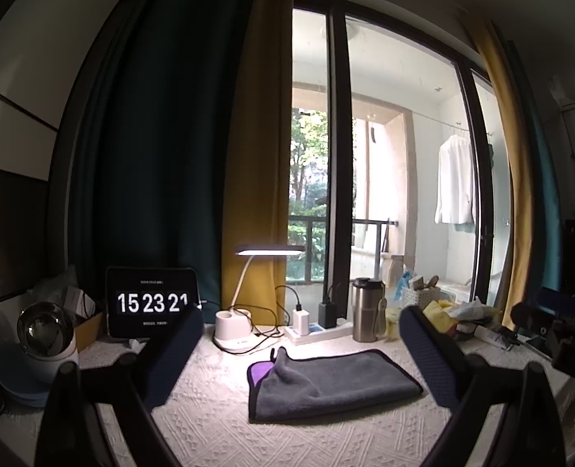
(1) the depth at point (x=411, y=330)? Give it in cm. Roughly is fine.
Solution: 9 centimeters
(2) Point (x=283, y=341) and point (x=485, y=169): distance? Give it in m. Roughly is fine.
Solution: 1.25 meters
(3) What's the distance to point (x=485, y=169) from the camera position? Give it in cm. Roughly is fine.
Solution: 94 centimeters
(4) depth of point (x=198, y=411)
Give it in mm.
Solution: 292 millimeters
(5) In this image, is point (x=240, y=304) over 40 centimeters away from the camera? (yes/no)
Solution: Yes
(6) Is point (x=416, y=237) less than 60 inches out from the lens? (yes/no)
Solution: No
